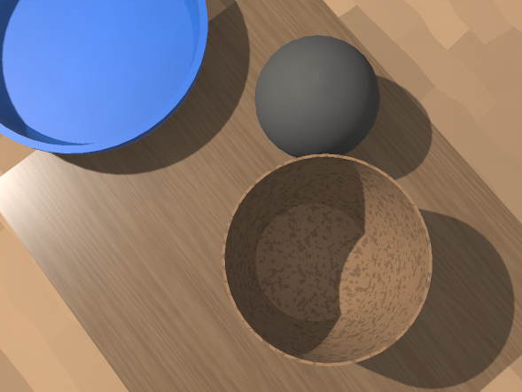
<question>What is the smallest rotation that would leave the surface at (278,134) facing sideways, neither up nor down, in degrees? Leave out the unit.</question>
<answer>21</answer>
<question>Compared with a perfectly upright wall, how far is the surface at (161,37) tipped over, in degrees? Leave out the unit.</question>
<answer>90</answer>
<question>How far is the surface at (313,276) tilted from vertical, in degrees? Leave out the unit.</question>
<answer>90</answer>
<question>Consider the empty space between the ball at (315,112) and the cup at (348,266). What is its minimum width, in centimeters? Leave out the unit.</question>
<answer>0.9</answer>
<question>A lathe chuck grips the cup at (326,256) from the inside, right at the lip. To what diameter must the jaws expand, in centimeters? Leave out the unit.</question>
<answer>8.9</answer>
